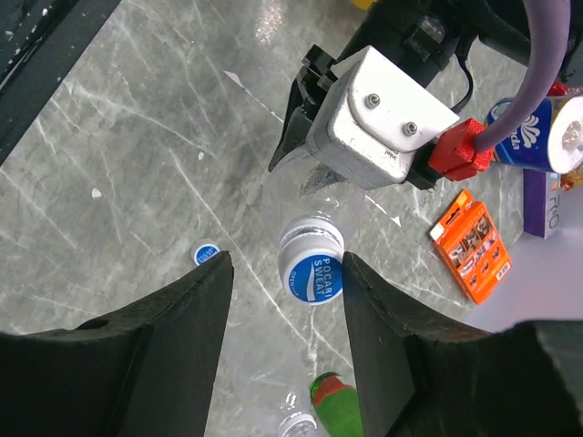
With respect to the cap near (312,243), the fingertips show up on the left side of the frame.
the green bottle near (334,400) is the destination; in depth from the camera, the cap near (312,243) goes farther
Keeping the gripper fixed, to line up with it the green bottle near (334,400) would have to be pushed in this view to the left.
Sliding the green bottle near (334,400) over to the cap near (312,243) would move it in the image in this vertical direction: up.
